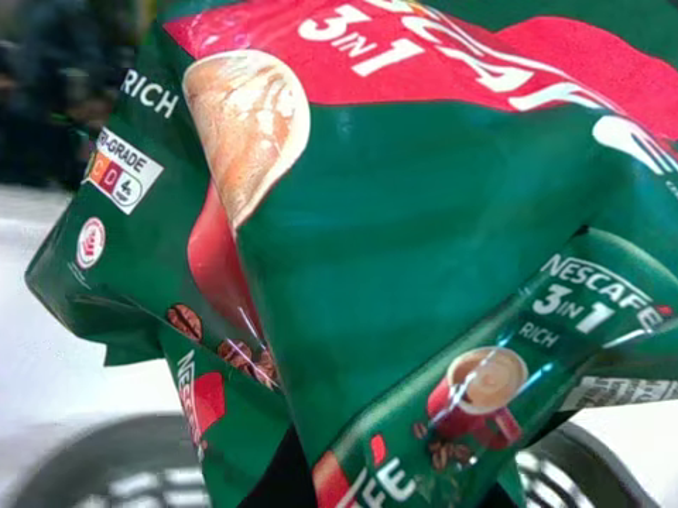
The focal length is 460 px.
Q1. Compute the depth of the spot at (657, 419) in camera coordinates.
A. 57.0 cm
B. 117.4 cm
C. 27.7 cm
D. 13.4 cm
A1. A.

Q2. how much behind the spot at (68, 418) is the spot at (640, 464)
A. 8.8 cm
B. 20.6 cm
C. 31.6 cm
D. 13.5 cm
A2. D.

Q3. Taking depth into account, what's the distance between the spot at (657, 419) and the spot at (640, 464)?
A. 4.4 cm
B. 8.6 cm
C. 2.3 cm
D. 16.6 cm
A3. B.

Q4. Compare the depth of the spot at (154, 384) and the spot at (643, 408). Which is farther?
A. the spot at (154, 384)
B. the spot at (643, 408)
A4. B.

Q5. whether the spot at (44, 366) is farther from the viewer than the spot at (651, 460)
A. Yes
B. No
A5. B.

Q6. How far apart, point to point, are the spot at (68, 418) and the spot at (643, 408)?
A. 14.7 cm
B. 66.6 cm
C. 31.3 cm
D. 6.9 cm
A6. B.

